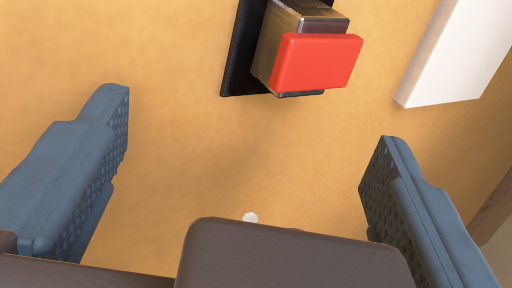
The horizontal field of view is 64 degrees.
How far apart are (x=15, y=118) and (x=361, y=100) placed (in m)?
0.205

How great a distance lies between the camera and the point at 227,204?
27.0 cm

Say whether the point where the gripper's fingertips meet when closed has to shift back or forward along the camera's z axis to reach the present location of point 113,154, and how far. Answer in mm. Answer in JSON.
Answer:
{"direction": "back", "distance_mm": 22}

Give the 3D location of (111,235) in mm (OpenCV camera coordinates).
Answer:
(-82, 52, 230)

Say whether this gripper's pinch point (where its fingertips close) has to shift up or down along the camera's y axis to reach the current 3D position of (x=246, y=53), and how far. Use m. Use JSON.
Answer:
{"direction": "up", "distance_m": 0.043}

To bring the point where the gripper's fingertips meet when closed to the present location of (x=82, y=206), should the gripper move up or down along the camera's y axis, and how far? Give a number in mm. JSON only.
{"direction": "down", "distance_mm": 19}

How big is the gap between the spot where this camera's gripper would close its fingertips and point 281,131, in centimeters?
9.7

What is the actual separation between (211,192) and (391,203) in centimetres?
13.9

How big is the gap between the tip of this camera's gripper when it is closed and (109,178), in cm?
5.4

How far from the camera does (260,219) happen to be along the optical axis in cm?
30.2

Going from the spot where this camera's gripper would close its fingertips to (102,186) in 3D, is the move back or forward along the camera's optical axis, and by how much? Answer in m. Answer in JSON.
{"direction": "back", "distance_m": 0.026}

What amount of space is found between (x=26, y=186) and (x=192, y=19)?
0.106 metres

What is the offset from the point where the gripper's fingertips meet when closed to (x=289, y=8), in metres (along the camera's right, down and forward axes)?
(0.016, -0.057, 0.016)

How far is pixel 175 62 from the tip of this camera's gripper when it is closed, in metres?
0.057

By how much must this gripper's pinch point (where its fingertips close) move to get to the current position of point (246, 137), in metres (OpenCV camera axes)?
(-0.004, -0.003, 0.081)

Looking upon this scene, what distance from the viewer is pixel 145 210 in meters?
0.232

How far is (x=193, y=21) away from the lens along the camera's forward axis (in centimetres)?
17.7

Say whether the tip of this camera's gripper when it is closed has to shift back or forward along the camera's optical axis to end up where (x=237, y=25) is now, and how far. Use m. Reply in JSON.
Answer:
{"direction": "forward", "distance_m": 0.028}

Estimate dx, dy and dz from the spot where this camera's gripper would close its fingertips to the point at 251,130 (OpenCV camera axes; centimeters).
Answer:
(-0.1, -0.7, 8.0)

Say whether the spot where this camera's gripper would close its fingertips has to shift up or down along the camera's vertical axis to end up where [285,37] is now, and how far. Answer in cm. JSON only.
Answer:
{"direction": "up", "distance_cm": 4.3}
